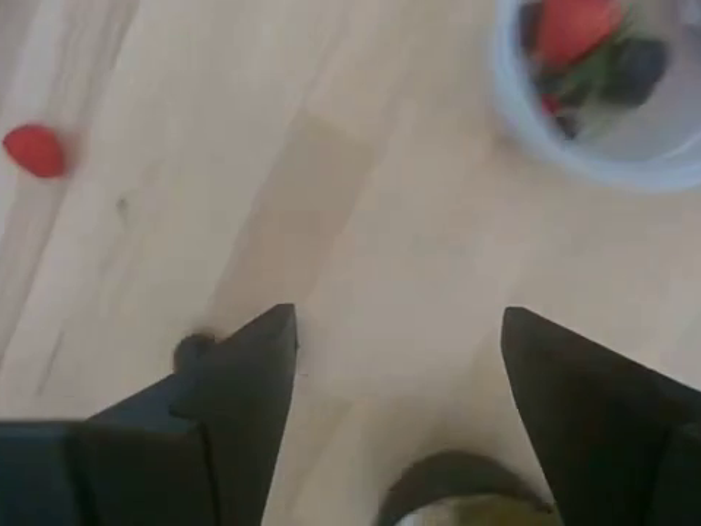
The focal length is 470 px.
Only counting the approach direction, the dark fruit at pixel x=633, y=73 is forward of the fingertip plane by 12.4 centimetres.
From the current fingertip position, the red strawberry at pixel x=31, y=143 is reached by moving 17.2 centimetres left, 2.9 centimetres up and 14.3 centimetres forward.
In the wrist camera image, the vertical offset of the dark fruit at pixel x=633, y=73 from the gripper's pointing line is 6.1 centimetres up.
Relative to the gripper, the dark fruit at pixel x=633, y=73 is on the right.
